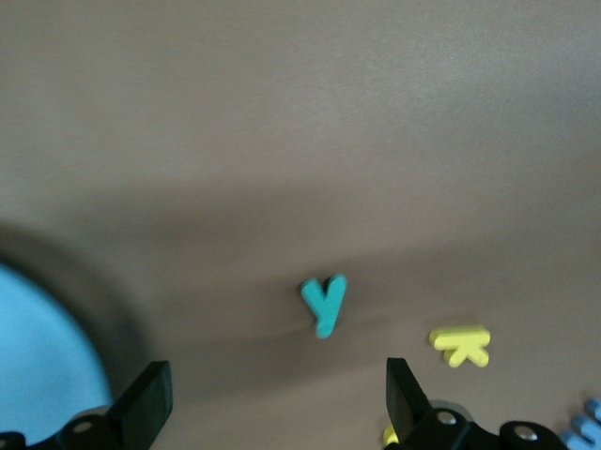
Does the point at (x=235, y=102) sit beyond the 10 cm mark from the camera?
Yes

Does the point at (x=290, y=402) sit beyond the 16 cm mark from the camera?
Yes

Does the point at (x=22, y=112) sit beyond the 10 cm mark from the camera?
Yes

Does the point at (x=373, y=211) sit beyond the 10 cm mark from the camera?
Yes

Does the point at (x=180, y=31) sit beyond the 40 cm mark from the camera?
No

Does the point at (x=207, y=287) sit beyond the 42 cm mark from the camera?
No

